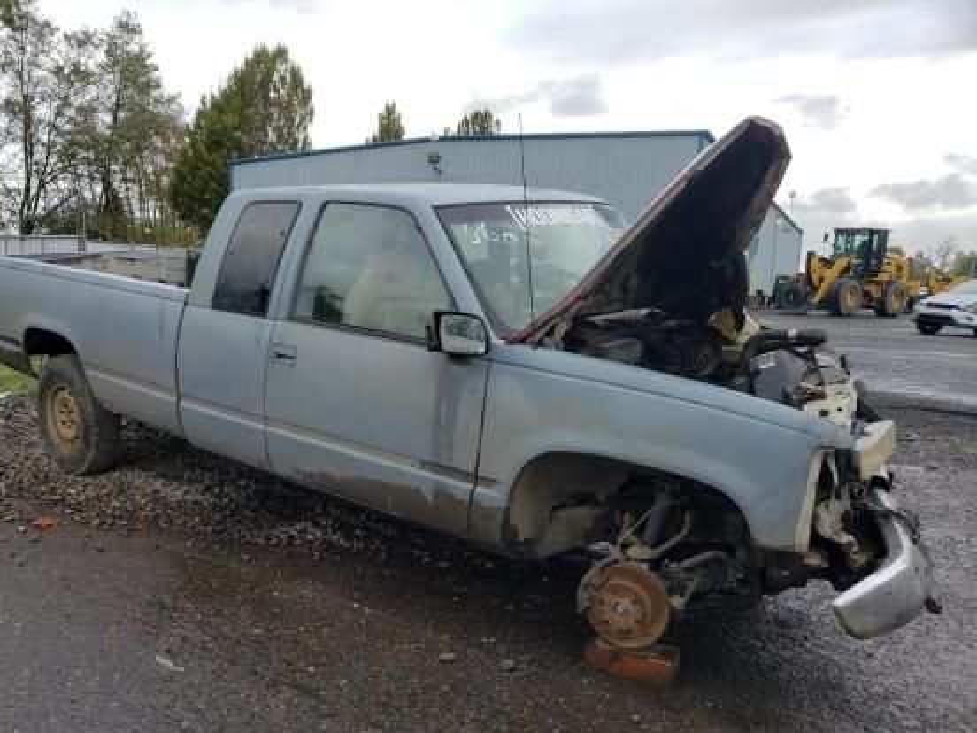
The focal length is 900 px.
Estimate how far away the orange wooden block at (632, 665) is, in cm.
348.0
